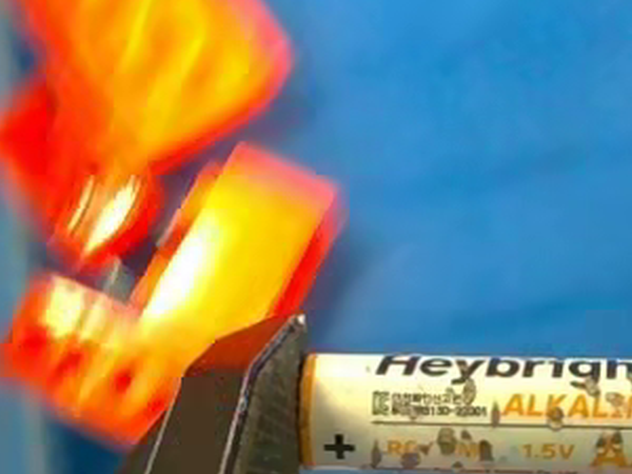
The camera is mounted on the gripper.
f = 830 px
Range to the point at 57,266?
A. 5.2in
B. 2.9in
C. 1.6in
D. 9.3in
A

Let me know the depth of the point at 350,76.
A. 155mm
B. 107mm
A

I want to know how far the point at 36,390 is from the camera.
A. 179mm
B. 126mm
B

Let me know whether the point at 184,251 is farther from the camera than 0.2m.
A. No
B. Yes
A

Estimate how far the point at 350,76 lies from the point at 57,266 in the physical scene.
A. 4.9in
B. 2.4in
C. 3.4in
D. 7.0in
B

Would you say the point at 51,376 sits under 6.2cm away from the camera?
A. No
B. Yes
A

